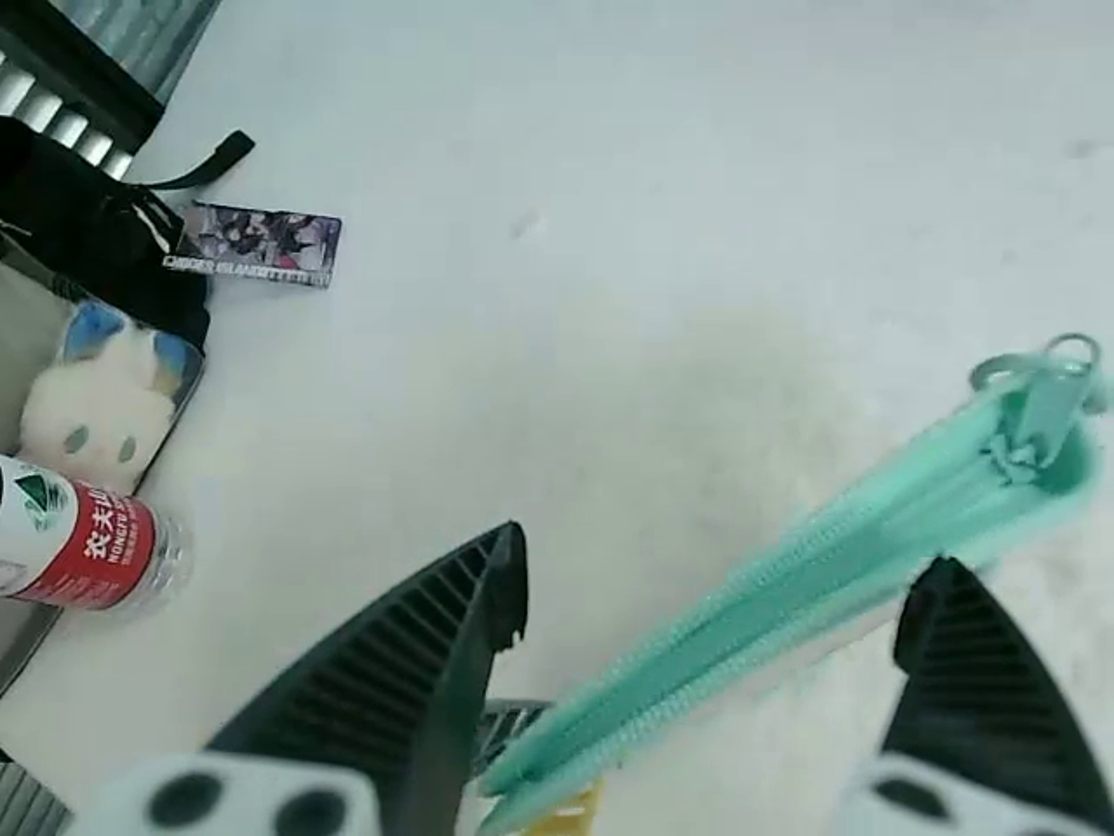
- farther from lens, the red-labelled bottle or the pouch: the red-labelled bottle
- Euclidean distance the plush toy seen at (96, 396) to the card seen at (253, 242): 131 mm
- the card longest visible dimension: 95 mm
